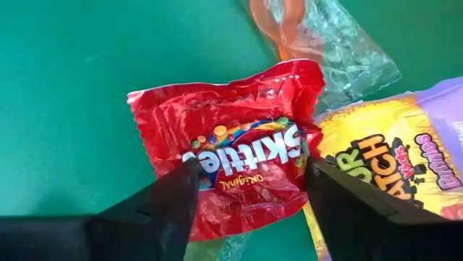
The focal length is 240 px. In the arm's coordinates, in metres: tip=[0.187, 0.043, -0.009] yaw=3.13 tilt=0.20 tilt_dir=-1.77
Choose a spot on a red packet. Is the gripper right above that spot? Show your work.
Red packet: pixel (239, 156)
Spot straight below the gripper: (254, 169)
Gap right in the picture: about -0.008 m
Gap up in the picture: about 0.011 m
Picture right, in the arm's axes = (cos(yaw), sin(yaw)) = (cos(3.13), sin(3.13)) = (-1.000, 0.012)
Picture up, in the arm's axes = (-sin(yaw), cos(yaw)) = (-0.012, -1.000)
Move = gap right * picture right + gap up * picture up = -0.008 * (-1.000, 0.012) + 0.011 * (-0.012, -1.000) = (0.008, -0.011) m
Goal = tip + move = (0.187, 0.043) + (0.008, -0.011) = (0.195, 0.032) m
Distance to move = sqrt(0.008^2 + (-0.011)^2) = 0.014 m
Lined up (within 0.02 m)? 0.014 < 0.02, so yes
